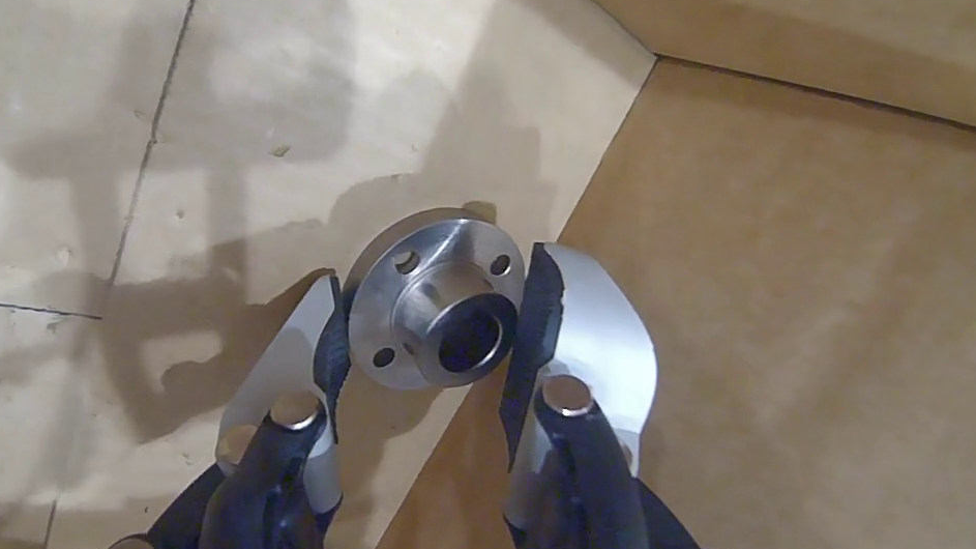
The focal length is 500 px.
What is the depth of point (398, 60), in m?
0.107
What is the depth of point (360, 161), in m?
0.115
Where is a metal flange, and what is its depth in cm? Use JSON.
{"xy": [410, 279], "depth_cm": 12.1}
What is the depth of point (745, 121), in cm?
11.5
